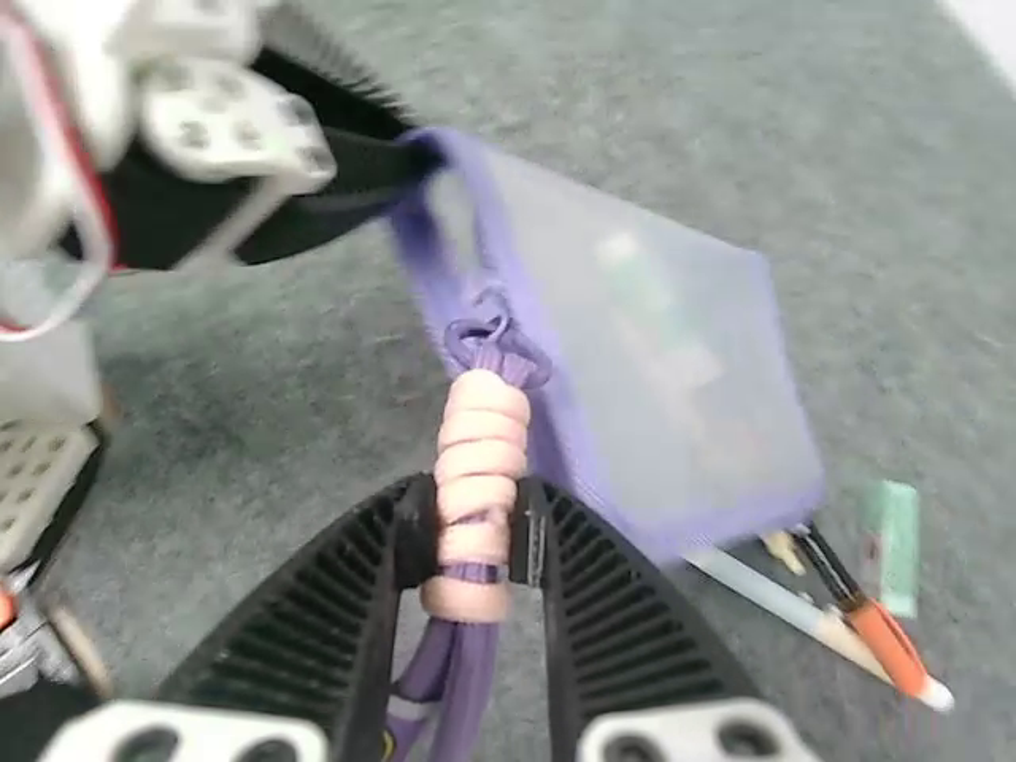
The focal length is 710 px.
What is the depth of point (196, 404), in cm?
29.6
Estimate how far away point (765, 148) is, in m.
0.383
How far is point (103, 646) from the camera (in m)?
0.266
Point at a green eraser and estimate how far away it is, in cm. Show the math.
Position in the image: (894, 507)
Opposite edges: (891, 481), (891, 611)
Size in the image = 611 - 481 = 130 px
Actual size: about 5.7 cm
Distance = focal length * actual size / size in the image = 710 * 5.7 / 130 = 31.1 cm
